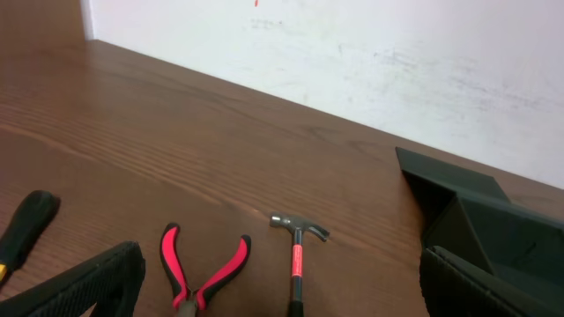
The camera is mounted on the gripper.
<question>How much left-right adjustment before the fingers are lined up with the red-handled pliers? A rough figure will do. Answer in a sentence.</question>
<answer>The sideways correction needed to align the end effector with the red-handled pliers is 0.07 metres left.</answer>
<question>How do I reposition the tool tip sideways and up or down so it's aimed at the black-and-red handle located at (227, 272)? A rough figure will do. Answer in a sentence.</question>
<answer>The planar move that aligns the end effector with the black-and-red handle located at (227, 272) is 0.05 metres left and 0.13 metres down.</answer>
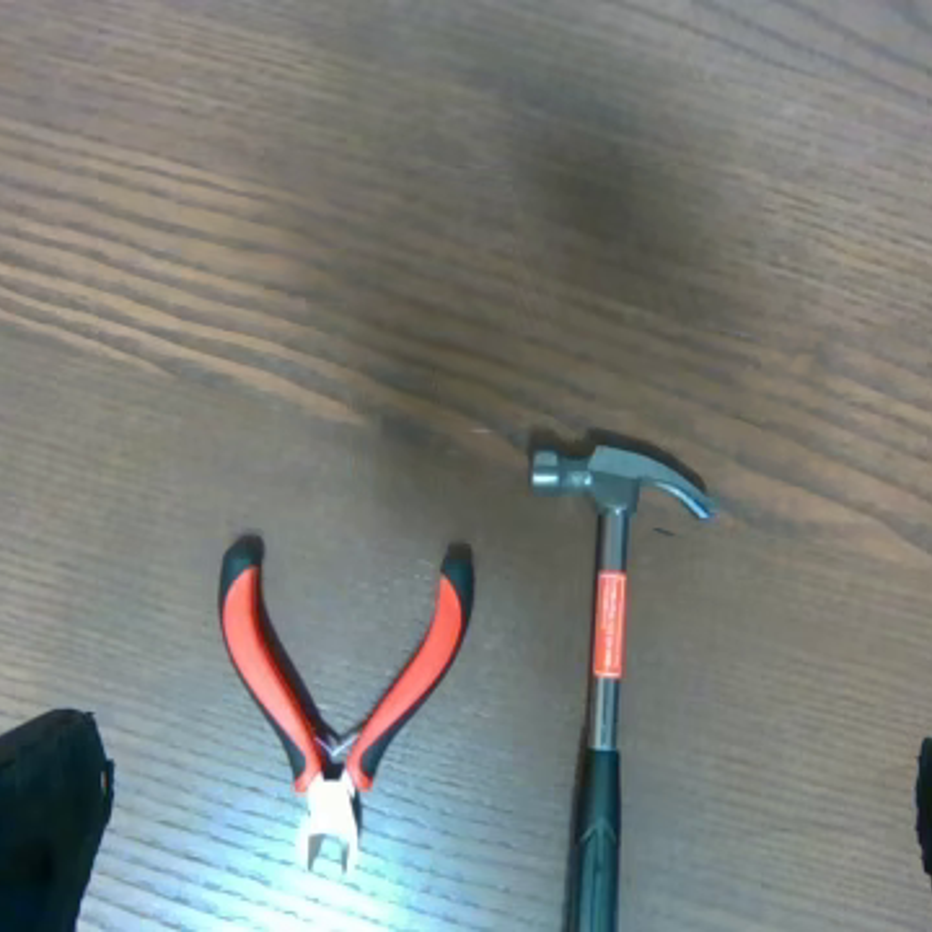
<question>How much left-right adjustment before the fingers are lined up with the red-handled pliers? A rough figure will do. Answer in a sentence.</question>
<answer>The sideways correction needed to align the end effector with the red-handled pliers is 0.06 metres left.</answer>
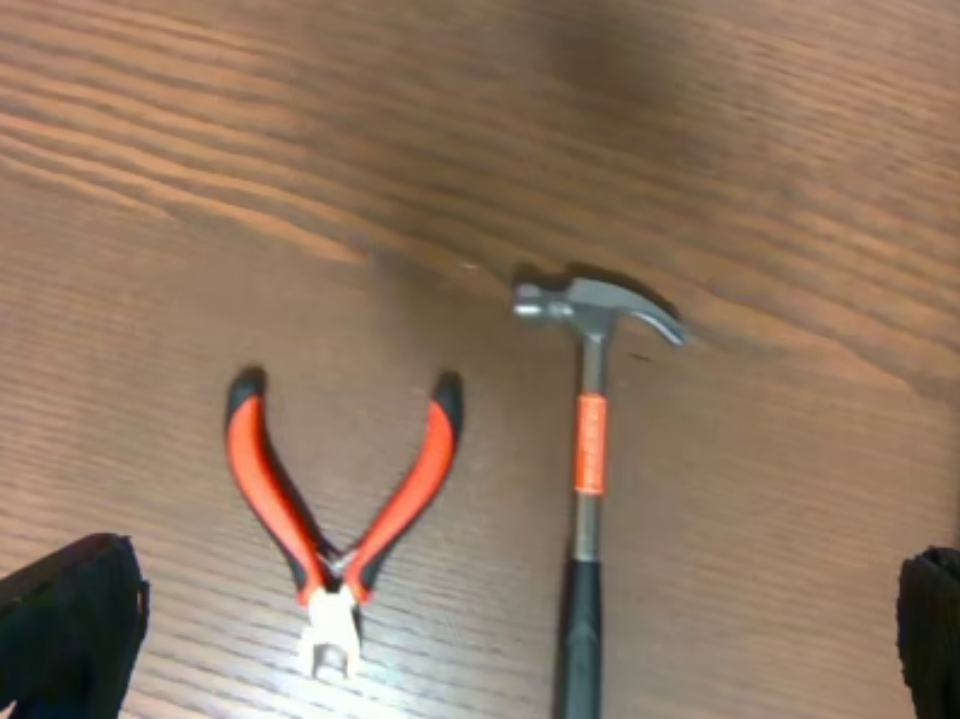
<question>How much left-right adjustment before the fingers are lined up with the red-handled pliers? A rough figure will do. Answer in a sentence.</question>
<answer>The sideways correction needed to align the end effector with the red-handled pliers is 0.07 metres left.</answer>
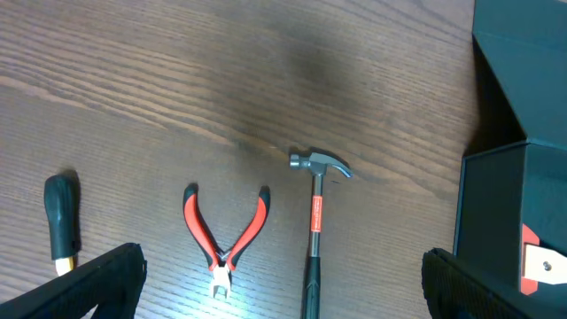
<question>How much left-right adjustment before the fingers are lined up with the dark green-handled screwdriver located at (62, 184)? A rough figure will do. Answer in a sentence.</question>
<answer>The sideways correction needed to align the end effector with the dark green-handled screwdriver located at (62, 184) is 0.21 metres left.</answer>
